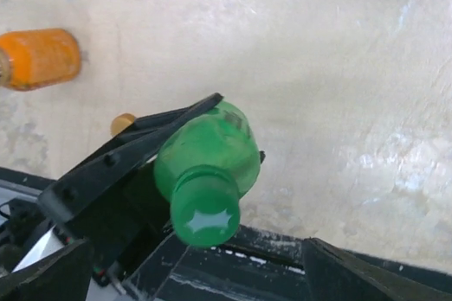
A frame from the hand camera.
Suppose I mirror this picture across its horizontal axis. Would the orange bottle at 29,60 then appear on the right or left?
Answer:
left
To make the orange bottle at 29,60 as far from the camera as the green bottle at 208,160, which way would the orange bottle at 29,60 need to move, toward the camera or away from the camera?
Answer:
toward the camera
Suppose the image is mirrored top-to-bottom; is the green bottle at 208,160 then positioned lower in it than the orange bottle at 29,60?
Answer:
no
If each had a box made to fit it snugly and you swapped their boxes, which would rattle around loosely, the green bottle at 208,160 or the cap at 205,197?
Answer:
the cap
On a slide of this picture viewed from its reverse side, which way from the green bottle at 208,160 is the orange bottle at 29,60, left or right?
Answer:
right
